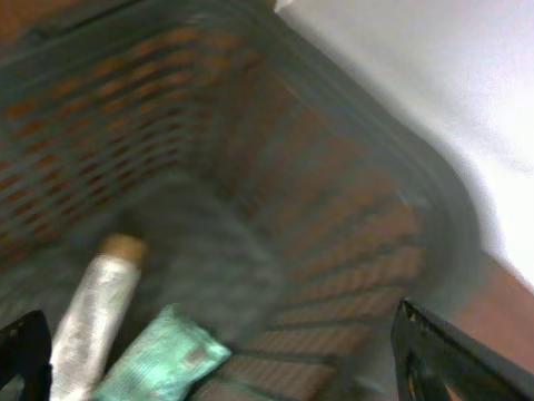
Depth-wise, along the approach, the pale tube at (97, 318) lies in front of the fingers by 185 millimetres.
The distance separating the basket at (303, 167) from the fingertips is 253 millimetres.
Relative to the gripper's fingertips, the green packet at (174, 357) is positioned 38 millimetres left, 220 millimetres down and 179 millimetres forward.
Relative to my fingers, the pale tube at (97, 318) is on my left.
